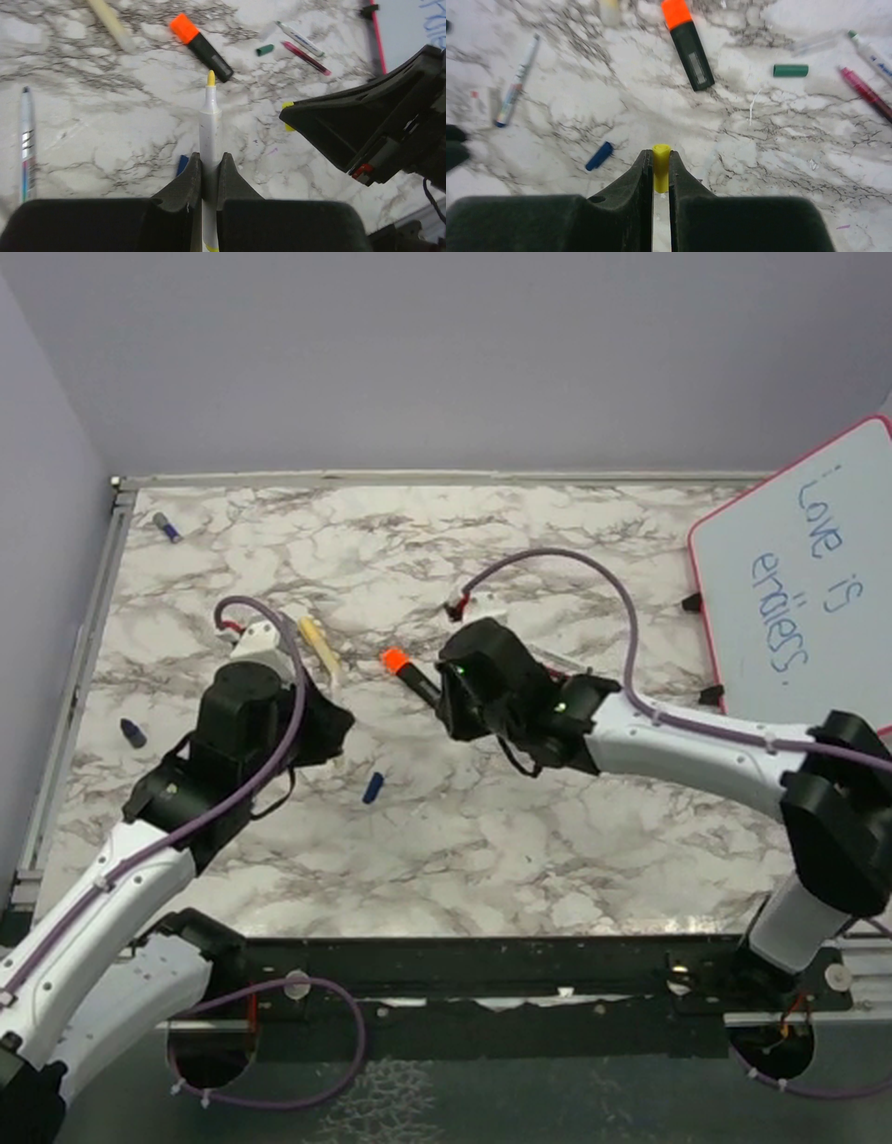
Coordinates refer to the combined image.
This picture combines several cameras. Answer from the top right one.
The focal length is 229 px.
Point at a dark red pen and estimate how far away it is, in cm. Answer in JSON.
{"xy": [866, 94], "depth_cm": 21.1}
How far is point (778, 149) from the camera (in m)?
0.234
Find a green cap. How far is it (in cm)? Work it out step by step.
Pixel: (791, 70)
Edges: (773, 70), (808, 70)
Apparent size = 808 - 773 = 35 px
Physical size: about 3.3 cm
Depth = focal length * physical size / apparent size = 229 * 3.3 / 35 = 21.6 cm
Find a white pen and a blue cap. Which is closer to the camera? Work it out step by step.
White pen: pixel (515, 84), depth: about 30.0 cm
Blue cap: pixel (598, 155), depth: about 27.0 cm
Compare the depths: 27.0 < 30.0
Answer: blue cap
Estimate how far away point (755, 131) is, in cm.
23.9
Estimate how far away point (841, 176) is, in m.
0.221
